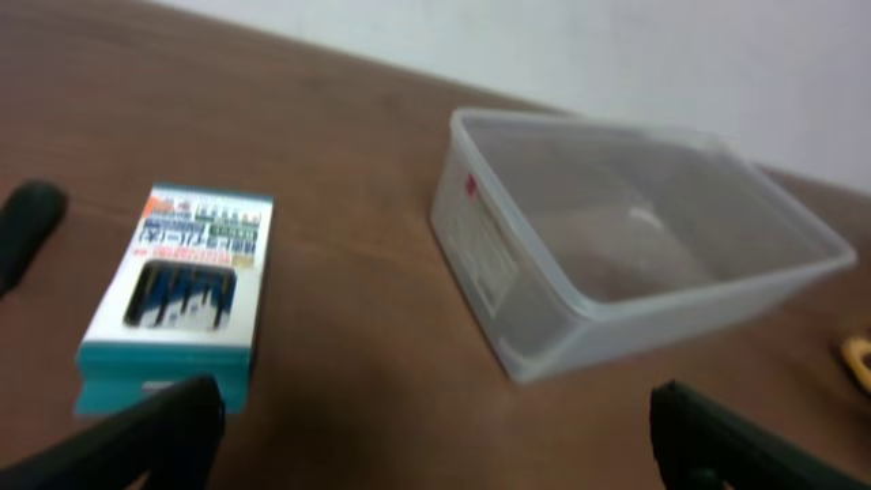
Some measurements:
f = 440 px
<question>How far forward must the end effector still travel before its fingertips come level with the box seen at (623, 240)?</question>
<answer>33.9 centimetres</answer>
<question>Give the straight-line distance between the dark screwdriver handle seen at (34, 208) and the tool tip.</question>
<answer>29.9 centimetres</answer>
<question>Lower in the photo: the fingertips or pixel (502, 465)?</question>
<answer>Pixel (502, 465)</answer>
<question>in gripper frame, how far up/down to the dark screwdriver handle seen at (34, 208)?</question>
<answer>Down 2.4 centimetres</answer>
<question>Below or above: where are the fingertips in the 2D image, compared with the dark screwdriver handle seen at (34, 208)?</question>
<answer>Below</answer>
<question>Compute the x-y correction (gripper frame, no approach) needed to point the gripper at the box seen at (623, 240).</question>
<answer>Right 19.0 centimetres; down 12.2 centimetres</answer>
